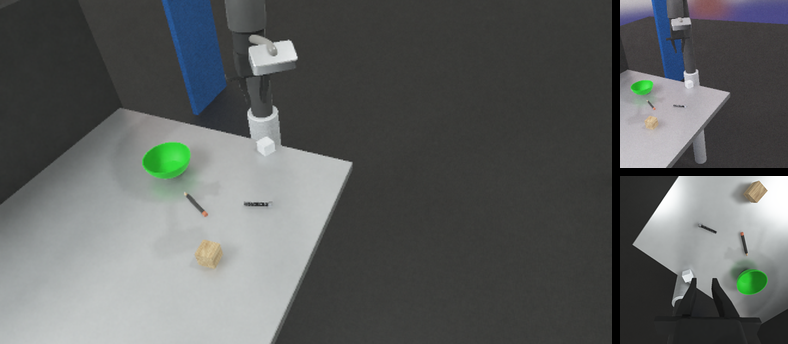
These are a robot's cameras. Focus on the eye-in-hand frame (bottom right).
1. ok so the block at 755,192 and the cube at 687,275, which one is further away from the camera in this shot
cube
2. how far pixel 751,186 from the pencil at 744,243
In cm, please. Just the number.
17.3
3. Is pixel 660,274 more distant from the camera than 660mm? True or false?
true
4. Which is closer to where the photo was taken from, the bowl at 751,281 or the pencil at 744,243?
pencil
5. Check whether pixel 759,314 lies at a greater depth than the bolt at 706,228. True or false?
true
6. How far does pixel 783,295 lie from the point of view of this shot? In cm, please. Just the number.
57.7
